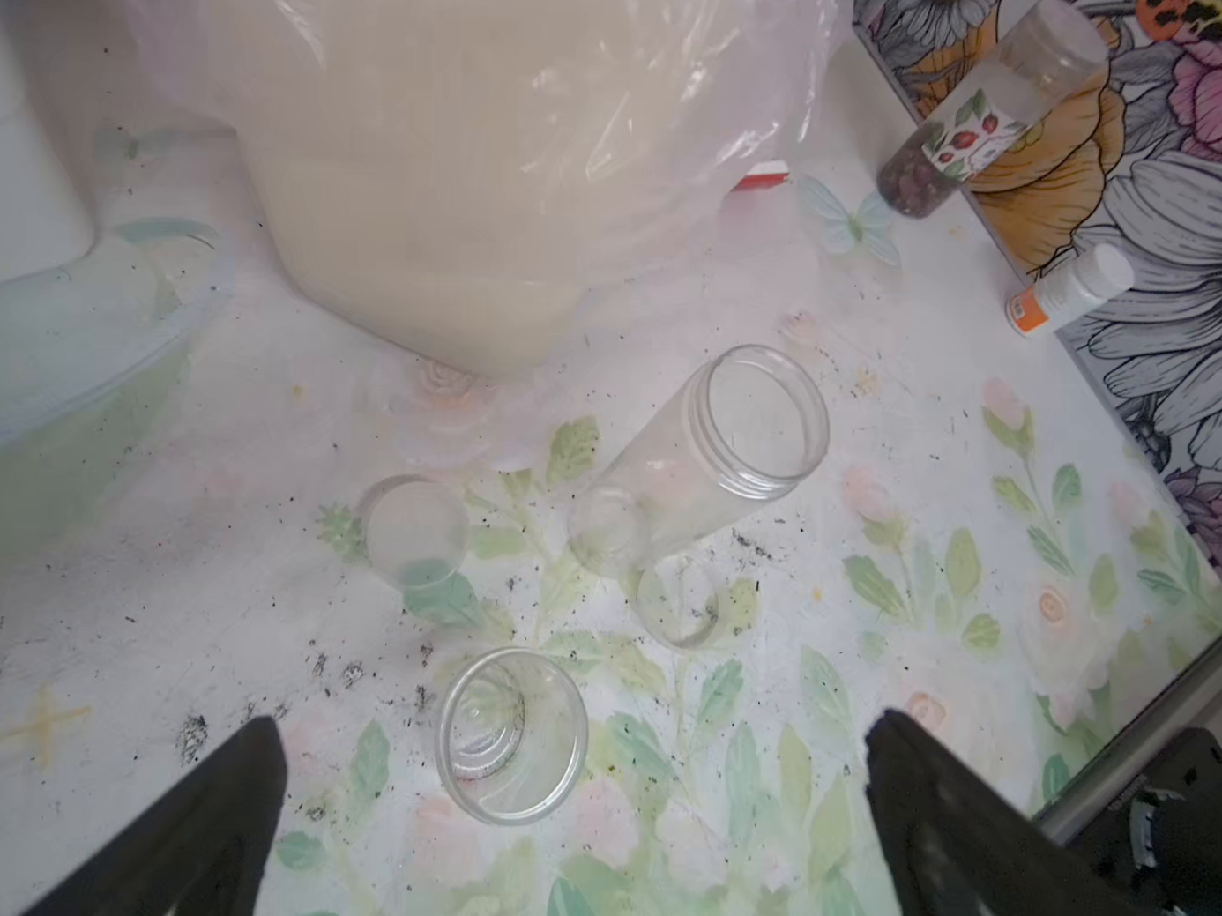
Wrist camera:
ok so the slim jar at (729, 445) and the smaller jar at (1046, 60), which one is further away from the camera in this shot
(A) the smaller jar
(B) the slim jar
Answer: (A)
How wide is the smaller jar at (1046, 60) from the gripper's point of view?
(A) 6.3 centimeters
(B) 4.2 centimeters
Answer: (A)
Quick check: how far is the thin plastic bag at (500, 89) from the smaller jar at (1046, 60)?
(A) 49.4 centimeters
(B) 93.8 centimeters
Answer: (A)
